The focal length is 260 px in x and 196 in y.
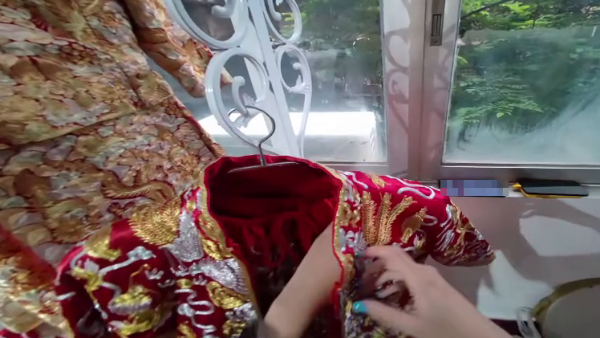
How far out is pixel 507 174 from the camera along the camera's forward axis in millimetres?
637

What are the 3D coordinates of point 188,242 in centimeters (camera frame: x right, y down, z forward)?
(-10.4, 9.3, 32.5)

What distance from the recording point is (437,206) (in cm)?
34.8

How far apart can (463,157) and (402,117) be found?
23.8 cm

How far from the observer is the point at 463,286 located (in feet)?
3.398

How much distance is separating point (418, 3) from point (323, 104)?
1.188 feet

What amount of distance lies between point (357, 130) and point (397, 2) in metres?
0.770

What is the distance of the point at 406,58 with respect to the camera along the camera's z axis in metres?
0.466

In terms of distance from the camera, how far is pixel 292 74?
37.2 centimetres

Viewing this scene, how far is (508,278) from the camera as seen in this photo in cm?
90.2

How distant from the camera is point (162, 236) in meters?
0.329

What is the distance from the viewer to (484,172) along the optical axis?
651mm

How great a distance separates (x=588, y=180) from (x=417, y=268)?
75.4cm

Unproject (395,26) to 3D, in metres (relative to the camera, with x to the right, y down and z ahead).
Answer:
(0.177, -0.373, 0.424)

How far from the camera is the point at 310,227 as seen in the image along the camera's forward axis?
0.349m

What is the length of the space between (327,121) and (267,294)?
3.054ft

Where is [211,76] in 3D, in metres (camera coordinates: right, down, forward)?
(-0.073, -0.102, 0.225)

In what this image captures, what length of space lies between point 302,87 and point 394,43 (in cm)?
25.9
